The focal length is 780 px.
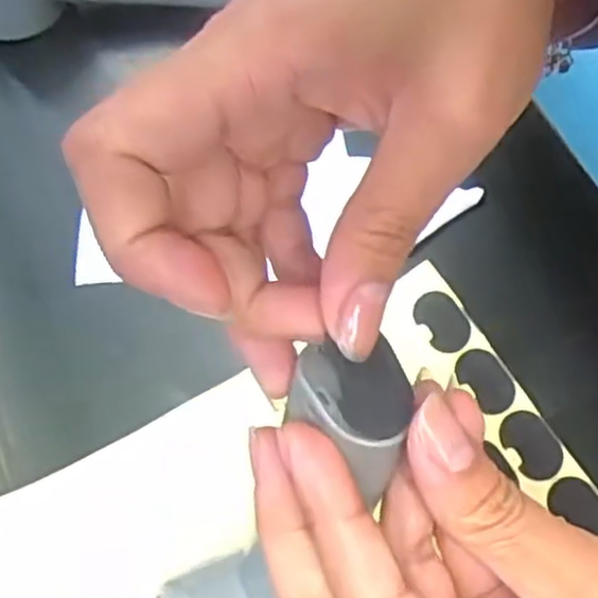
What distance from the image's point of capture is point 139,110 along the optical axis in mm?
144

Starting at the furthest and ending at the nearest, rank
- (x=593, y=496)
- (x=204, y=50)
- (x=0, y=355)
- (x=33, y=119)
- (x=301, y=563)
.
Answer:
(x=33, y=119) → (x=0, y=355) → (x=593, y=496) → (x=301, y=563) → (x=204, y=50)

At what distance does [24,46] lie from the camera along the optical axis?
1.394 ft

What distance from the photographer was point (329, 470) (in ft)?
0.552

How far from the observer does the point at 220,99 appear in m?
0.148

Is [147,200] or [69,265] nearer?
[147,200]

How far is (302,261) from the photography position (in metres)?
0.205

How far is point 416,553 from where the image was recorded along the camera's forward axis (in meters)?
0.191

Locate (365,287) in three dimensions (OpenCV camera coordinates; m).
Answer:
(0.015, -0.002, 0.171)

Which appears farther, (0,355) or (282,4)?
(0,355)

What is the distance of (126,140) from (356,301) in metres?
0.059

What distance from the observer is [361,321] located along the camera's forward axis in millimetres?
172

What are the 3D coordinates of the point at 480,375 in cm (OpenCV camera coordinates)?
(7.8, 3.3, 32.7)

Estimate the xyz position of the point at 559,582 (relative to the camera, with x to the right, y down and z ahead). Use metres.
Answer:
(0.054, 0.059, 0.159)

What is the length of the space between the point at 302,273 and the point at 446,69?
7.1 cm

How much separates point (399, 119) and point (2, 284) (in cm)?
28.5

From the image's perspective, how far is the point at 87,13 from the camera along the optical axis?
1.365 feet

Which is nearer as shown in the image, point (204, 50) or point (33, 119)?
point (204, 50)

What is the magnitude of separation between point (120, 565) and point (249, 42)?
0.233 m

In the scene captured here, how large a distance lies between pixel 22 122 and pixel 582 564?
36.8 centimetres

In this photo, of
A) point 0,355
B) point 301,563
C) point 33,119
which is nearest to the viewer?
point 301,563

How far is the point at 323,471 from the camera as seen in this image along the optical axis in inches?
6.62
